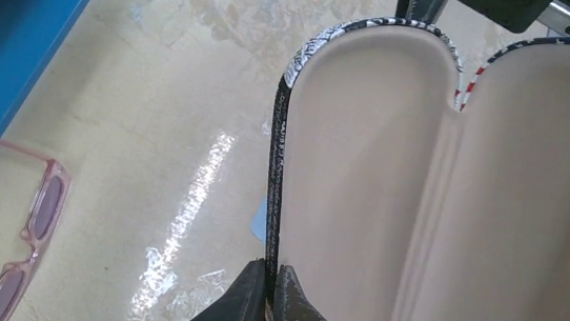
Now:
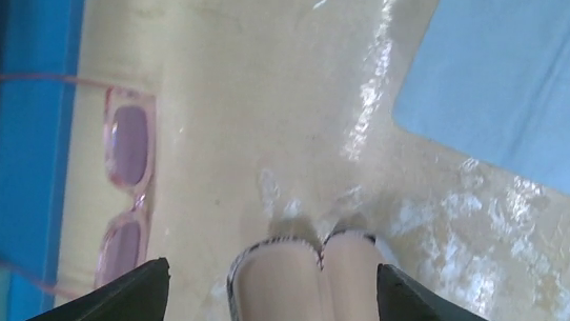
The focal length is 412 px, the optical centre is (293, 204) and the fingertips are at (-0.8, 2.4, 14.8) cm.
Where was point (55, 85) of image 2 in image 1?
out of view
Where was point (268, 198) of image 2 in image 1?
[151, 271]
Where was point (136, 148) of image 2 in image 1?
[49, 211]
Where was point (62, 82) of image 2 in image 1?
out of view
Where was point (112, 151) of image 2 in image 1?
[38, 207]
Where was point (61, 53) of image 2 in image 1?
out of view
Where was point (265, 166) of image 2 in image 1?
[154, 246]
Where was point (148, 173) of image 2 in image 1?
[48, 235]
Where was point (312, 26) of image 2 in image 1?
[207, 163]
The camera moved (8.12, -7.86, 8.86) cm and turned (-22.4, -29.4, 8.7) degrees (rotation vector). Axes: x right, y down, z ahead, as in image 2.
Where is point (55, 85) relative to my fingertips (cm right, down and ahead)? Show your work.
Match in image 1: out of view, so can't triangulate
Estimated depth ≈ 28.6 cm
Right of the camera ≈ -16.8 cm
Down from the camera ≈ -8.3 cm
From the fingertips = (right, down, depth) - fingertips = (-16.8, -8.3, 28.6) - (-0.8, 2.4, 14.8) = (-16.0, -10.7, 13.8) cm
Would closing now pinch that exact spot? no
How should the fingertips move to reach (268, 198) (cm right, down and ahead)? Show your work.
Match in image 1: (151, 271)
Lens distortion: small
With the camera's turn undone = (151, 271) rotated by (22.4, 29.4, -8.7) degrees = (369, 109)
Shift in x = 369 - 268 = 101 px
Pixels from centre = 369 - 293 = 76 px
Depth = (focal length × move right - pixels from centre × move ahead) / shift = (412 × 8.12 - 76 × 8.86) / 101 = (3345.44 - 673.36) / 101 = 2672.08 / 101 = 26.5 cm
Right of the camera = (x - centre x) × depth / focal length = (268 - 293) × 26.5 / 412 = -1.6 cm
Down from the camera = (y - centre y) × depth / focal length = (198 - 204) × 26.5 / 412 = -0.4 cm
From the fingertips = (right, down, depth) - fingertips = (-1.6, -0.4, 26.5) - (-0.8, 2.4, 14.8) = (-0.8, -2.8, 11.7) cm
Would closing now pinch that exact spot? no
